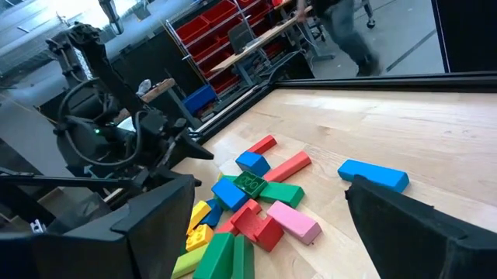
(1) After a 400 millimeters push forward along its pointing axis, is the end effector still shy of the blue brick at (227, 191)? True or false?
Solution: false
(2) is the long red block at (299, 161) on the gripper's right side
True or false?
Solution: true
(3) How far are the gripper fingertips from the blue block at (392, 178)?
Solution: 206 millimeters away.
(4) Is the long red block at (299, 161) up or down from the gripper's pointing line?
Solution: In the gripper's own frame, the vertical direction toward the long red block at (299, 161) is down.
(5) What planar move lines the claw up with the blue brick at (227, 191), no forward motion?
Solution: Move the gripper 46 millimeters to the left and 152 millimeters down.
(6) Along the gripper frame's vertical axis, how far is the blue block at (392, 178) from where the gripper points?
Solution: The up/down offset of the blue block at (392, 178) from the tool axis, in the gripper's own frame, is 72 millimeters down.
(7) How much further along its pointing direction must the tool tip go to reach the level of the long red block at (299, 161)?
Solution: Roughly 251 millimeters ahead of the tips.
